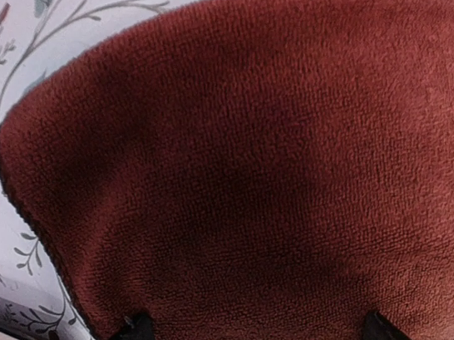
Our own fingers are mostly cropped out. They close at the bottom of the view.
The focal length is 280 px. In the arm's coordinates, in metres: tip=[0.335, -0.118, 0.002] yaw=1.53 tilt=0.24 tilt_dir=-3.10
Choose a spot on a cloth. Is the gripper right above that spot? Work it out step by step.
Cloth: pixel (261, 169)
Going straight down, the gripper lands at: (258, 331)
Error right in the picture ≈ 0.001 m
Error up in the picture ≈ 0.059 m
Picture right, in the arm's axes = (cos(yaw), sin(yaw)) = (cos(1.53), sin(1.53)) = (0.041, 0.999)
Picture up, in the arm's axes = (-sin(yaw), cos(yaw)) = (-0.999, 0.041)
Move = error right * picture right + error up * picture up = 0.001 * (0.041, 0.999) + 0.059 * (-0.999, 0.041) = (-0.059, 0.003) m
Target = tip + move = (0.335, -0.118) + (-0.059, 0.003) = (0.276, -0.115) m
Distance to move = sqrt((-0.059)^2 + 0.003^2) = 0.059 m
Lined up (within 0.02 m)? 0.059 >= 0.02, so no
